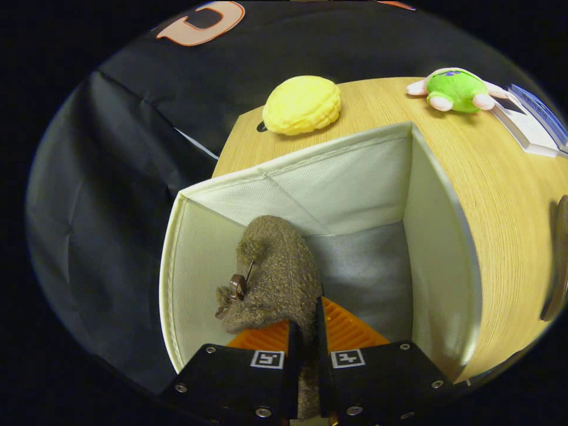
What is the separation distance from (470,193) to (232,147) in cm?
54.7

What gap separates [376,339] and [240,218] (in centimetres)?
18.2

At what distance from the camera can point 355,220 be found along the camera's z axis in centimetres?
19.8

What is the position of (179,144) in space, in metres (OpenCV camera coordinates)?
(-0.449, -0.334, 0.689)

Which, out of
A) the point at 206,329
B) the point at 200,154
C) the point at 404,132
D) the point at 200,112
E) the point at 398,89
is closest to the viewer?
the point at 404,132

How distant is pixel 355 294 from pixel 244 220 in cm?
16.0

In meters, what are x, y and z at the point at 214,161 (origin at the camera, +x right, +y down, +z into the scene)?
(-0.342, -0.287, 0.873)

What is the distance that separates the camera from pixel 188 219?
17.0cm

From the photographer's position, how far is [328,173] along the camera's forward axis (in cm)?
12.9

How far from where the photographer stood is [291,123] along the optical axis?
0.309 metres

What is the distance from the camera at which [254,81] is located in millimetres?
510

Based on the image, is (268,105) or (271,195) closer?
(271,195)

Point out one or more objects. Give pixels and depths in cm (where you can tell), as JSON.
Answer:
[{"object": "yellow plush toy", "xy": [302, 105], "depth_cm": 28.3}, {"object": "open storage box", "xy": [336, 177], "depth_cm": 13.2}, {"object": "small dark ornament", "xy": [237, 288], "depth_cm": 10.9}, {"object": "brown fuzzy shoe", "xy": [277, 272]}, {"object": "wooden counter", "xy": [502, 195]}, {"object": "green plush toy", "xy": [455, 90]}]

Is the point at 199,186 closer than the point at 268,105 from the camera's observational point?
Yes

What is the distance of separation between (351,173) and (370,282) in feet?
0.487

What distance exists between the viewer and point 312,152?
113mm

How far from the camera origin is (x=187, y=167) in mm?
728

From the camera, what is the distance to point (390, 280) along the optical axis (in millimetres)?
181
